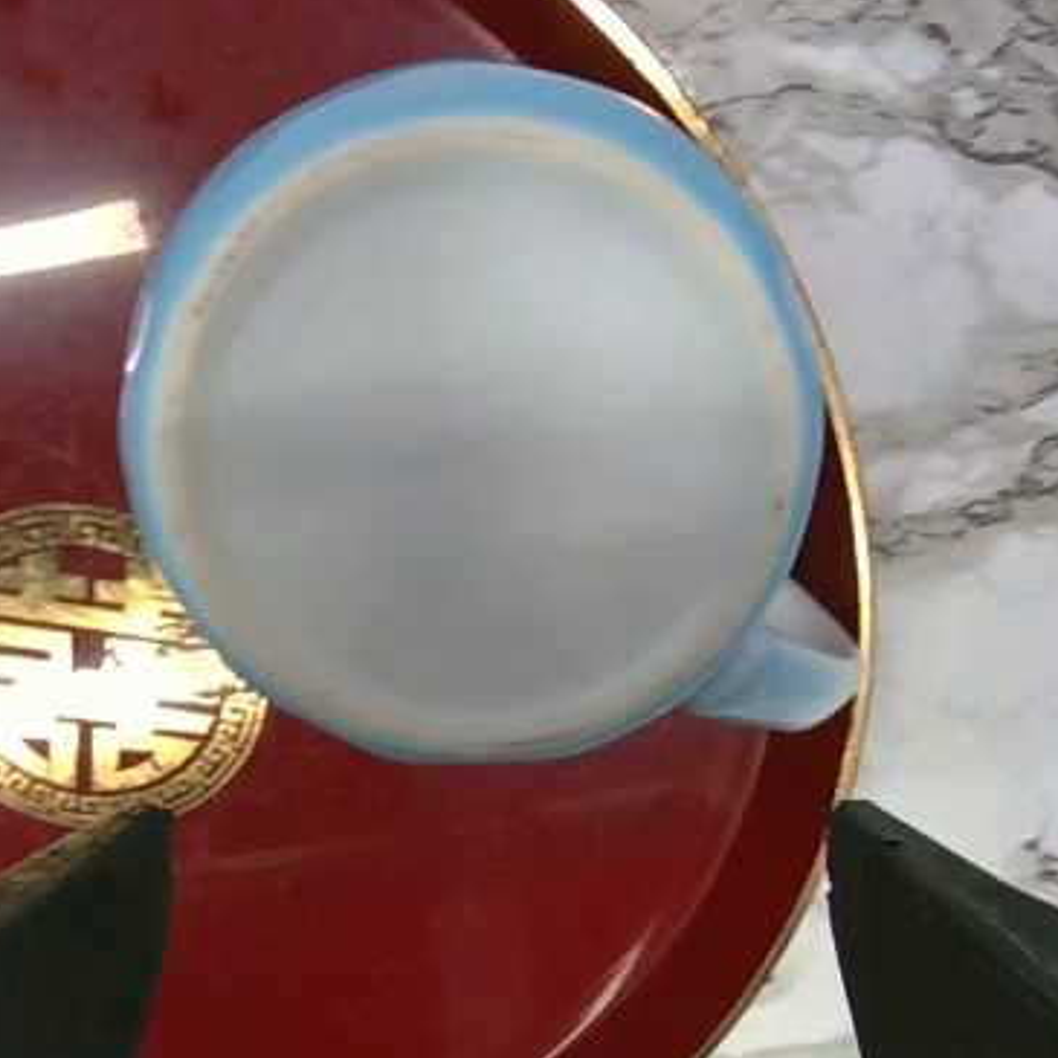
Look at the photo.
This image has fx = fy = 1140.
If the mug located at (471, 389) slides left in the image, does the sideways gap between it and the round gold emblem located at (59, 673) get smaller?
Yes.
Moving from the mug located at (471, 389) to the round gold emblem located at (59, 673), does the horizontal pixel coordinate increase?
No.
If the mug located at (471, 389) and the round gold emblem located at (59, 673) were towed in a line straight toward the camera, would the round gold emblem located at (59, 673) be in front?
No.
